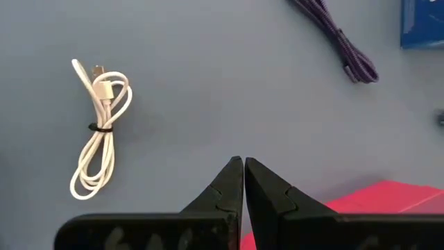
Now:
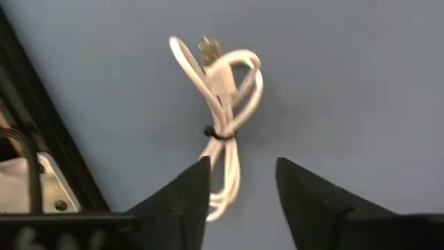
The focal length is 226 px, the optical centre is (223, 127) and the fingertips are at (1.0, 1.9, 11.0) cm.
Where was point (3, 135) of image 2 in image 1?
out of view
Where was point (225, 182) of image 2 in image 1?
[102, 166]
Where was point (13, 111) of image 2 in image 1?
out of view
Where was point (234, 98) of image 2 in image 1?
[112, 103]
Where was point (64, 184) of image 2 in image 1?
out of view
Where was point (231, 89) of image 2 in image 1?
[110, 96]
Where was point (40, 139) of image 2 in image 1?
out of view
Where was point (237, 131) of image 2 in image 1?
[113, 126]
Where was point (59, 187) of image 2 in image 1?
out of view
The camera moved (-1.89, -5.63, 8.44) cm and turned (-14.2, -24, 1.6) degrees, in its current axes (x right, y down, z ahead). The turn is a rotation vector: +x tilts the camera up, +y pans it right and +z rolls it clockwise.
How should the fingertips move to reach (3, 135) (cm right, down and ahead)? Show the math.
Same point in image 1: out of view, so can't triangulate
Depth ≈ 14.9 cm
Right of the camera ≈ -14.8 cm
Down from the camera ≈ 0.5 cm
Offset = (right, down, depth) − fingertips = (-14.8, 0.5, 14.9) − (1.0, 1.9, 11.0) = (-15.8, -1.4, 3.9) cm
Between the fingers? no
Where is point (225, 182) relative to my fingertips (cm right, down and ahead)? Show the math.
Same point in image 1: (102, 166)
Lens distortion: small
Corrected for the turn = (102, 166) rotated by (14.2, 24, -1.6) degrees = (208, 109)
Parallax in y = 109 − 182 = -73 px
Pixels from centre = 109 − 127 = -18 px
Depth = (focal length × move down − pixels from centre × move ahead) ÷ parallax = (226 × (-5.63) − (-18) × 8.44) ÷ (-73) = (-1272.38 − (-151.92)) ÷ (-73) = -1120.46 ÷ (-73) = 15.3 cm
Right of the camera = (x − centre x) × depth ÷ focal length = (225 − 223) × 15.3 ÷ 226 = 0.1 cm
Down from the camera = (y − centre y) × depth ÷ focal length = (182 − 127) × 15.3 ÷ 226 = 3.7 cm
Offset = (right, down, depth) − fingertips = (0.1, 3.7, 15.3) − (1.0, 1.9, 11.0) = (-0.9, 1.8, 4.3) cm
Between the fingers? no
